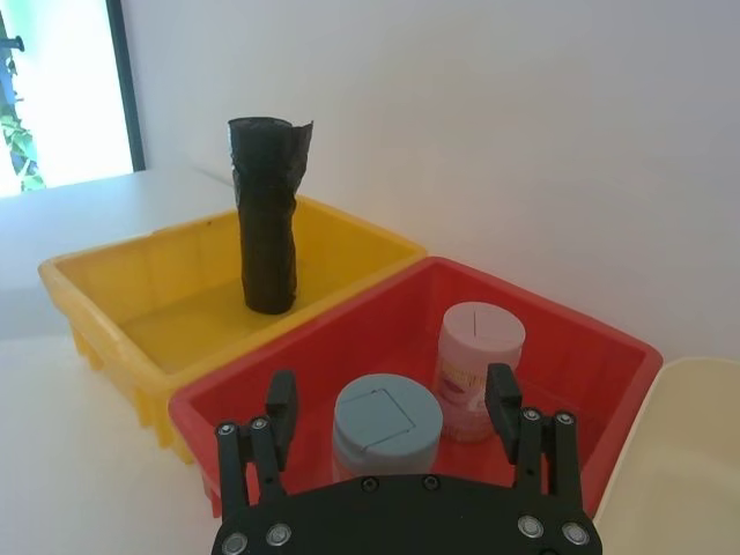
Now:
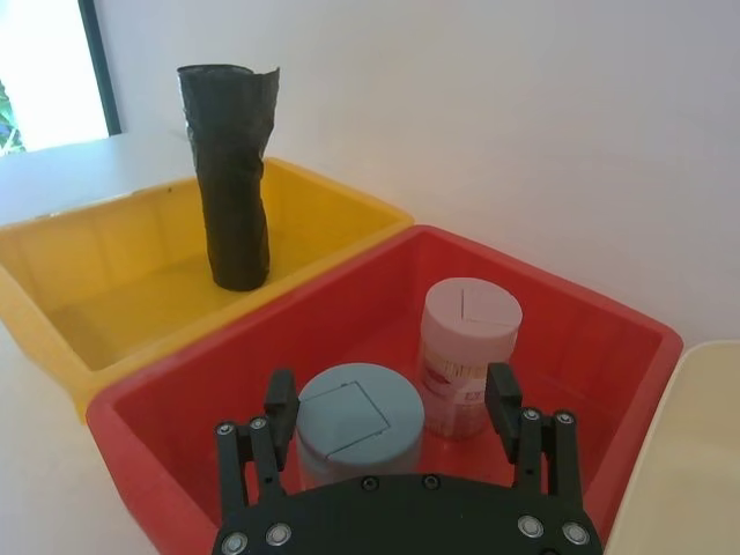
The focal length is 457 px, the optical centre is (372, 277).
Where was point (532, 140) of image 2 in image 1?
[530, 183]
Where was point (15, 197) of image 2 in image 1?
[58, 227]
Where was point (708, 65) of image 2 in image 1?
[675, 126]
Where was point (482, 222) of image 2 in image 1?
[487, 254]
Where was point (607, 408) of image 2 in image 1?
[600, 418]
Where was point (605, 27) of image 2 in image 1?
[590, 92]
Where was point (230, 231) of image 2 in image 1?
[265, 260]
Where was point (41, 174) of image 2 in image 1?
[79, 206]
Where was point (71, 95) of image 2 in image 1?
[97, 131]
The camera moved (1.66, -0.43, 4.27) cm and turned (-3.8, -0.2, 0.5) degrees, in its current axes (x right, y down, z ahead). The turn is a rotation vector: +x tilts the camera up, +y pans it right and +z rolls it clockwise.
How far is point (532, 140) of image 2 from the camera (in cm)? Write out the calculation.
Same point in image 1: (530, 183)
Lens distortion: small
With the camera's turn undone = (530, 183) rotated by (3.8, 0.2, -0.5) degrees = (533, 149)
Parallax in y = 149 - 140 = 9 px, too small to triangulate
Depth: about 33.3 cm
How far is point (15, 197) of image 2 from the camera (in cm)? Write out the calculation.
Same point in image 1: (58, 227)
Lens distortion: small
With the camera's turn undone = (58, 227) rotated by (3.8, 0.2, -0.5) degrees = (57, 199)
Parallax in x = 57 - 15 = 42 px
Pixels from centre = 57 - 372 = -315 px
Depth = (focal length * move right - pixels from centre * move ahead) / parallax = (457 * 1.66 - (-315) * 4.27) / 42 = (758.62 - (-1345.05)) / 42 = 2103.67 / 42 = 50.1 cm
